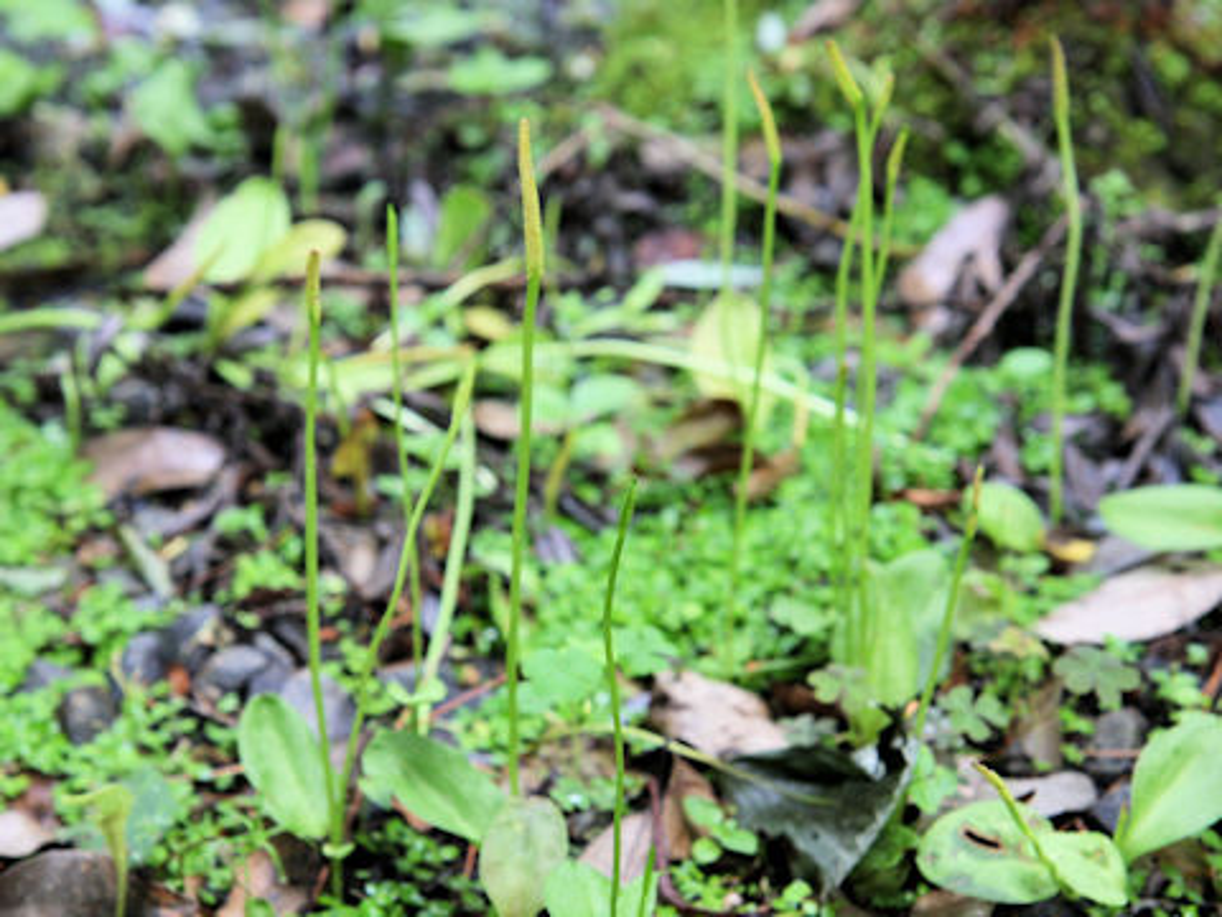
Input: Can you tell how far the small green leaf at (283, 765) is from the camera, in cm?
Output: Depth: 31.7 cm.
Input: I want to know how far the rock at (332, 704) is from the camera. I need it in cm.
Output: The depth is 34.9 cm.
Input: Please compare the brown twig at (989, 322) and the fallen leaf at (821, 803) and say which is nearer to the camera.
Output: The fallen leaf is nearer.
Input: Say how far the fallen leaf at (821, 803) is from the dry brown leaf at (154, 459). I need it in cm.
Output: About 19.3 cm apart.
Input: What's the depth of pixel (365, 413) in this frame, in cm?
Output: I'd say 40.6 cm.
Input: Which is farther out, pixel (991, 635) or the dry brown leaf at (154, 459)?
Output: Looks like the dry brown leaf at (154, 459).
